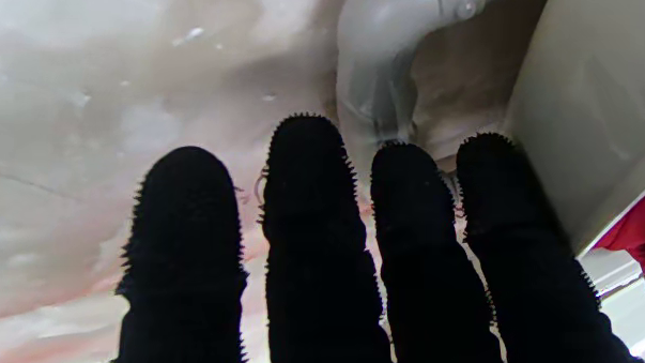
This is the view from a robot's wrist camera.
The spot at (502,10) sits 5.4in from the camera.
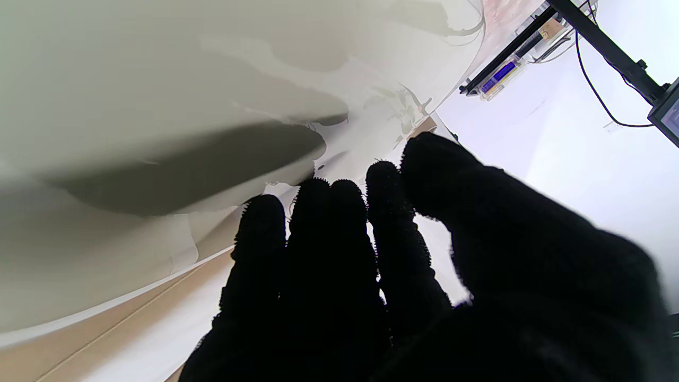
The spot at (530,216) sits 2.3in from the camera.
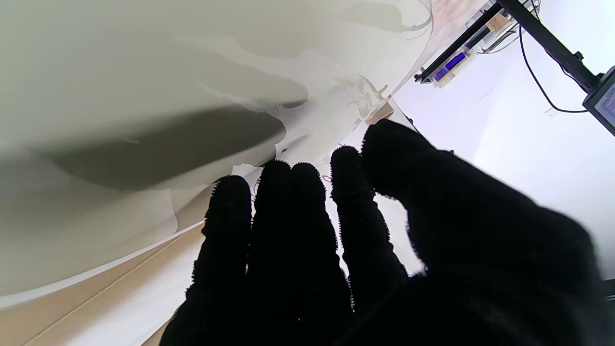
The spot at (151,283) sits 14.3in from the camera.
